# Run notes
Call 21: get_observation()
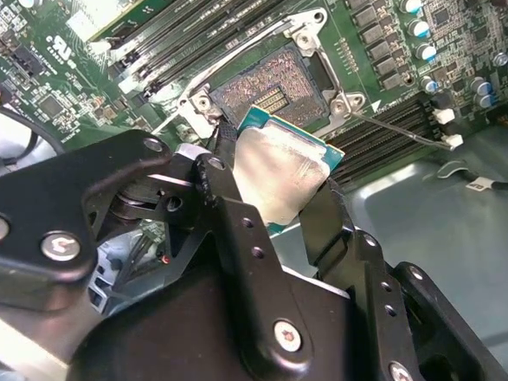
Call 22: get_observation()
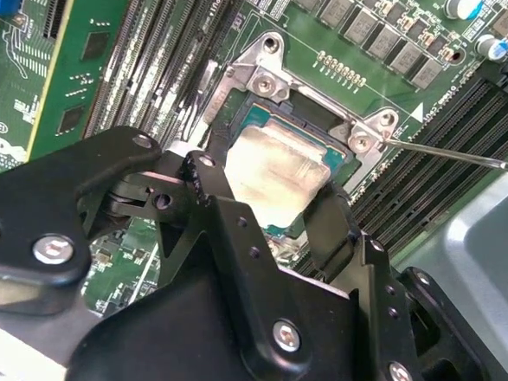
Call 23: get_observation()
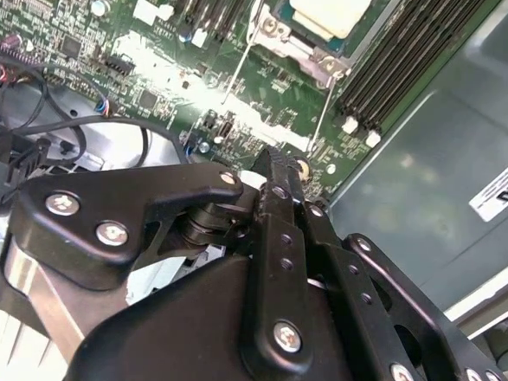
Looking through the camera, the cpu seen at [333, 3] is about 20.3 cm away.
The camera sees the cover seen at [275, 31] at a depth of 21.4 cm.
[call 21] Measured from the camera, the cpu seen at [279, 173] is 14.4 cm away.
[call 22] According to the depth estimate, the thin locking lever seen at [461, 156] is 10.6 cm from the camera.
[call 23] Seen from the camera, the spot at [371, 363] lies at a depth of 6.6 cm.
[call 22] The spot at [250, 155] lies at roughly 14.2 cm from the camera.
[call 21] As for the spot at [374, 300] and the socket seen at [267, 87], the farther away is the socket seen at [267, 87].
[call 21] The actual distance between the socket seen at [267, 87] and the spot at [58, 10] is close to 12.4 cm.
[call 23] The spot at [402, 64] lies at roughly 22.7 cm from the camera.
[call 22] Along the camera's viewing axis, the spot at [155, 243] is 18.2 cm out.
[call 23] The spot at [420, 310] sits 9.9 cm from the camera.
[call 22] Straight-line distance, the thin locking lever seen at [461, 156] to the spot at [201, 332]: 9.3 cm.
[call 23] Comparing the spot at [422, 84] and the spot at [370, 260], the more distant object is the spot at [422, 84].
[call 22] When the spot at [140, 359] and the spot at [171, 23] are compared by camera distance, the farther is the spot at [171, 23].
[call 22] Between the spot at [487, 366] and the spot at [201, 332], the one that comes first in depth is the spot at [201, 332].
